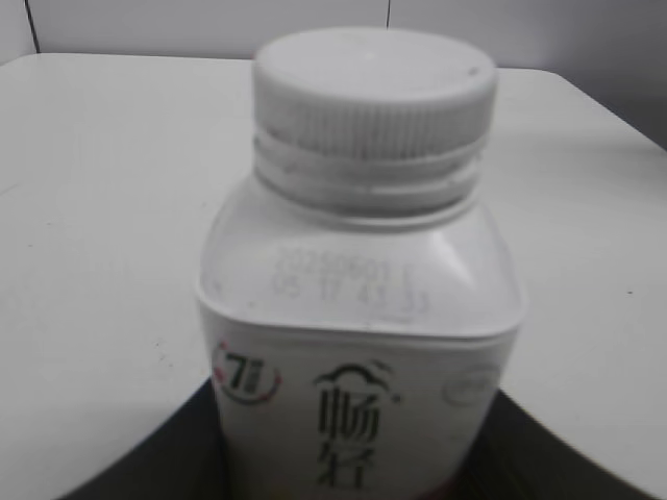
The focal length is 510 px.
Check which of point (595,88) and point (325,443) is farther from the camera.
Point (595,88).
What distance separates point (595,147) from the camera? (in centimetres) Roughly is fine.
~38 centimetres.
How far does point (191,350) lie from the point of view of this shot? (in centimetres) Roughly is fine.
~20 centimetres.
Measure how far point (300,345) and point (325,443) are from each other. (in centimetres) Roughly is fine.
~2 centimetres.
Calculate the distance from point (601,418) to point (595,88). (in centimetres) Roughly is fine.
~49 centimetres.
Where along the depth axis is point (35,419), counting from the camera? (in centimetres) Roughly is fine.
~17 centimetres.
